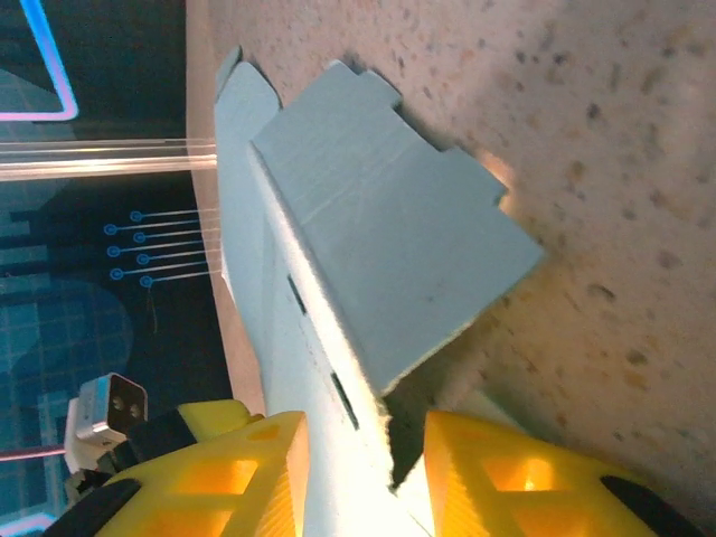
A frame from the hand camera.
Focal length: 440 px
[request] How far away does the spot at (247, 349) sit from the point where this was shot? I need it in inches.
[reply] That's 16.5 inches.
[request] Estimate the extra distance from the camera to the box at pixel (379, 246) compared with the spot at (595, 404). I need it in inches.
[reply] It's 1.2 inches farther away.
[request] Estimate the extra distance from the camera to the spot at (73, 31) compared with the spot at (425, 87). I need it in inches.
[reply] The spot at (73, 31) sits 15.3 inches further back.
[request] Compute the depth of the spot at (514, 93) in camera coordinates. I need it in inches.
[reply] Close to 3.1 inches.
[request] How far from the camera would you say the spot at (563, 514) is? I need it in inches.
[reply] That's 2.3 inches.
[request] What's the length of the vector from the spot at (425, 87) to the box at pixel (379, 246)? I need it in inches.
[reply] Best guess: 1.5 inches.
